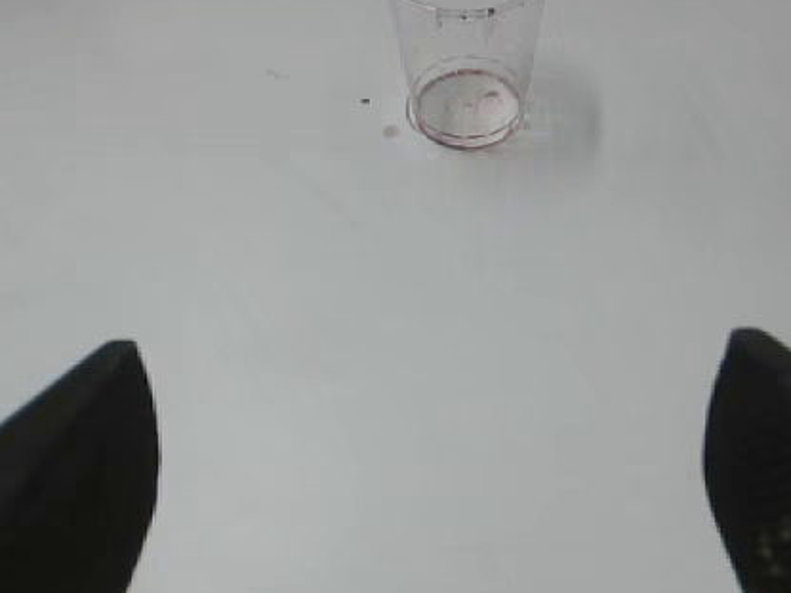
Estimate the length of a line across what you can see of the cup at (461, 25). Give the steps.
Actual size ~ 6.0 cm
Opposite edges: (398, 38), (542, 9)
Size in the image = sqrt((542 - 398)**2 + (38 - 9)**2) = 147 px
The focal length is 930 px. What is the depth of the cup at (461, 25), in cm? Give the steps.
Depth = focal length * actual size / size in the image = 930 * 6.0 / 147 = 38.0 cm
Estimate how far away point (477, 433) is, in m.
0.35
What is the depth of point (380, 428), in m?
0.35
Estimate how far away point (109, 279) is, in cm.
39.7
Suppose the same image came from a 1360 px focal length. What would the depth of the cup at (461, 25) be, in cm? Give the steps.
Depth = focal length * actual size / size in the image = 1360 * 6.0 / 147 = 55.5 cm
